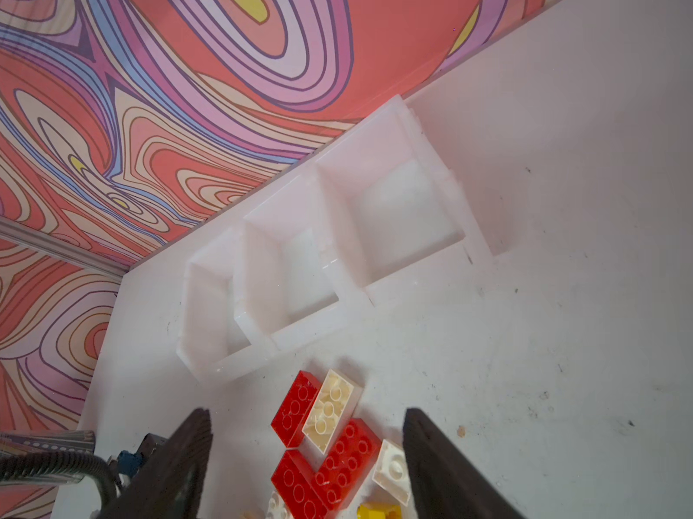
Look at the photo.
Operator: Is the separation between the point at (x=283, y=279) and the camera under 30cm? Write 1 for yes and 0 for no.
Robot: 0
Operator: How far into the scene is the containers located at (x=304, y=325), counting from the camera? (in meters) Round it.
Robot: Around 0.31m.
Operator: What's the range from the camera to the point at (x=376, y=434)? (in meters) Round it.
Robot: I'd say 0.28m.
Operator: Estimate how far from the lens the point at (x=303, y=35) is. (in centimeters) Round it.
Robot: Somewhere near 38cm.
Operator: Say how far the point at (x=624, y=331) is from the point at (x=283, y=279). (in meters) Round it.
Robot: My estimate is 0.32m.
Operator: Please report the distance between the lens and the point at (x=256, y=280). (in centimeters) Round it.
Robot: It's roughly 35cm from the lens.
